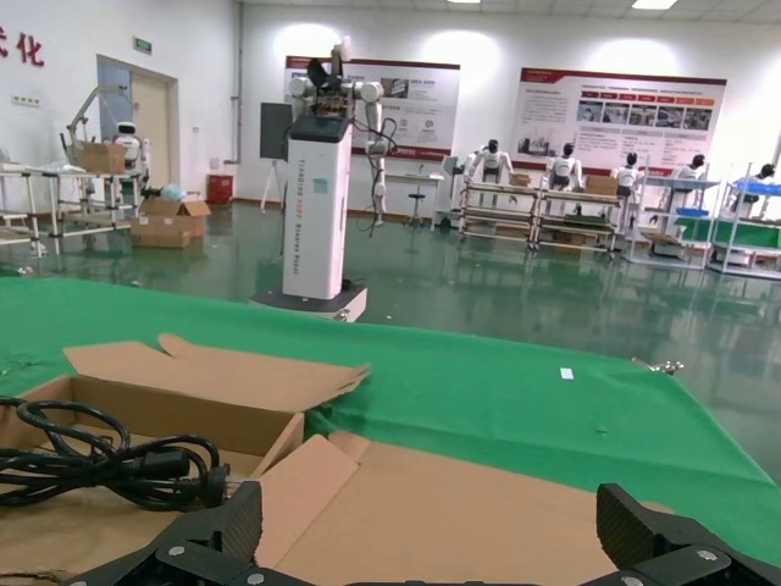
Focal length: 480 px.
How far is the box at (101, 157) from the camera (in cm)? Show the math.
True size ~ 30.4 cm
Opposite edges: (101, 143), (101, 173)
Size in pixels = 173 - 143 = 30 px
Depth = focal length * true size / size in pixels = 480 * 30.4 / 30 = 486.4 cm
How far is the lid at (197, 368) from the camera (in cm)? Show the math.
True size ~ 32.7 cm
Opposite edges: (67, 348), (347, 392)
Size in pixels = sqrt((347 - 67)**2 + (392 - 348)**2) = 283 px
Depth = focal length * true size / size in pixels = 480 * 32.7 / 283 = 55.5 cm
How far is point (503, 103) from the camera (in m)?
6.284
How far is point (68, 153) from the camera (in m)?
5.012
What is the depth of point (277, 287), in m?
3.206
